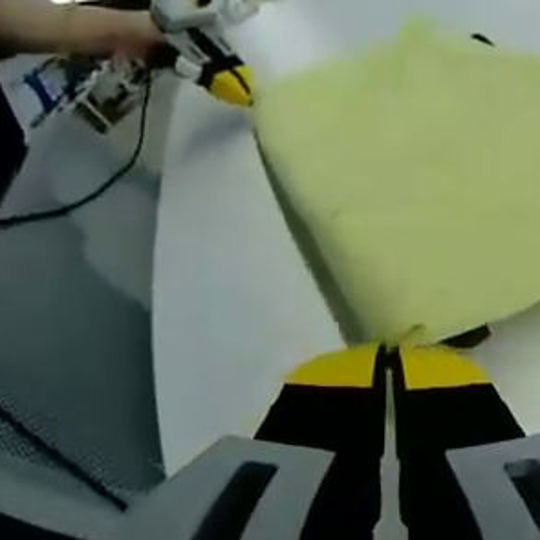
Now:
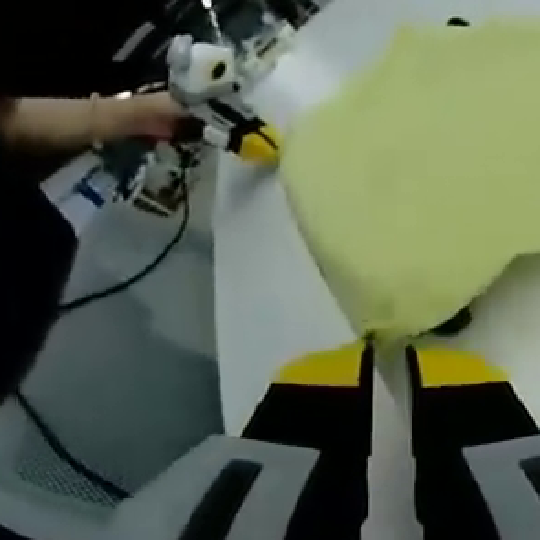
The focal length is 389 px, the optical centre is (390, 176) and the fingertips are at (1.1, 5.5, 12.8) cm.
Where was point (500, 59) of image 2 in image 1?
[522, 92]
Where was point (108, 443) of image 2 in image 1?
[34, 390]
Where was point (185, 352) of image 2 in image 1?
[117, 292]
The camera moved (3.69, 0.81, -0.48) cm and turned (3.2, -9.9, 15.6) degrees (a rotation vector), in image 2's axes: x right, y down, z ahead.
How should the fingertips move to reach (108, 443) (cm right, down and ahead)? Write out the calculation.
Match in image 1: (34, 390)
Lens distortion: significant, but it mostly cancels in the depth
Corrected for the turn = (34, 390) rotated by (-3.2, 9.9, -15.6) degrees = (195, 465)
Parallax in x = 195 - 108 = 87 px
Pixels from centre = 195 - 390 = -195 px
Depth = (focal length · move right - pixels from centre · move ahead) / parallax = (389 · 3.69 - (-195) · (-0.48)) / 87 = (1435.41 - 93.6) / 87 = 1341.81 / 87 = 15.4 cm
Right of the camera ≈ -18.1 cm
Down from the camera ≈ 17.2 cm
From the fingertips = (right, down, depth) - fingertips = (-18.1, 17.2, 15.4) - (1.1, 5.5, 12.8) = (-19.2, 11.7, 2.6) cm
Between the fingers? no
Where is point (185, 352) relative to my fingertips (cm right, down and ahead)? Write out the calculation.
Match in image 1: (117, 292)
Lens distortion: too large to triangulate
Estimated depth ≈ 27.9 cm
Right of the camera ≈ -17.8 cm
Down from the camera ≈ 15.3 cm
From the fingertips = (right, down, depth) - fingertips = (-17.8, 15.3, 27.9) - (1.1, 5.5, 12.8) = (-18.9, 9.8, 15.1) cm
Between the fingers? no
